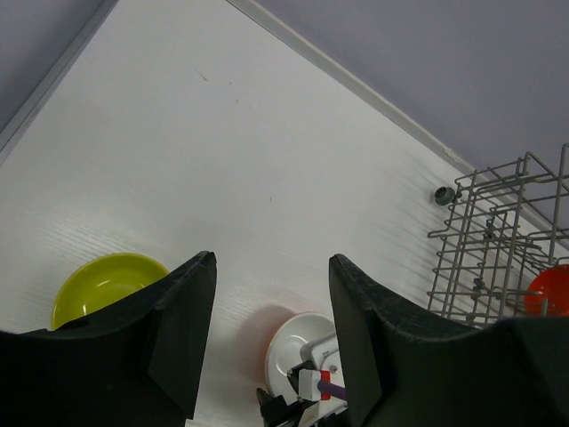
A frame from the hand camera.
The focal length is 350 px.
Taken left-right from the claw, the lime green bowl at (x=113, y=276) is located 17.6cm left.
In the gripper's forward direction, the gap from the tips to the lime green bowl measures 10.1cm.
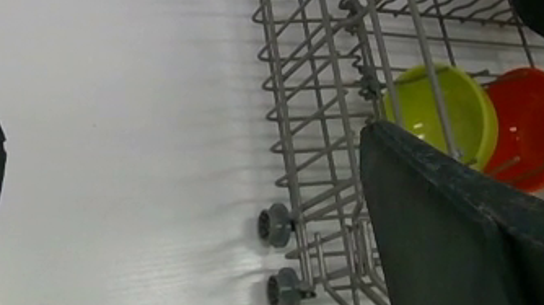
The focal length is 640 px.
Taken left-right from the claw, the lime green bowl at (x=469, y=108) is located 22.2cm right.
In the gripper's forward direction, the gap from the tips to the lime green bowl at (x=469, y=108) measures 21.7cm.
